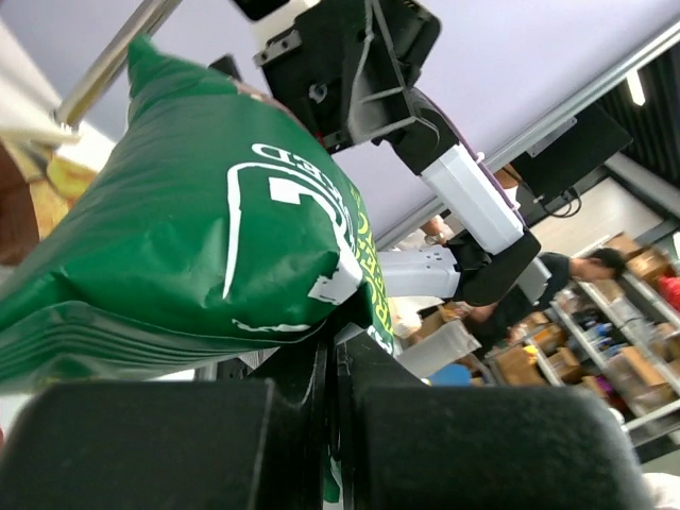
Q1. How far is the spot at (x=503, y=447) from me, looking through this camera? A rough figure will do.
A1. 3cm

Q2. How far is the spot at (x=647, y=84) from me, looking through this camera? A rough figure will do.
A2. 302cm

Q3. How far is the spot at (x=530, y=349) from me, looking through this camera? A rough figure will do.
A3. 367cm

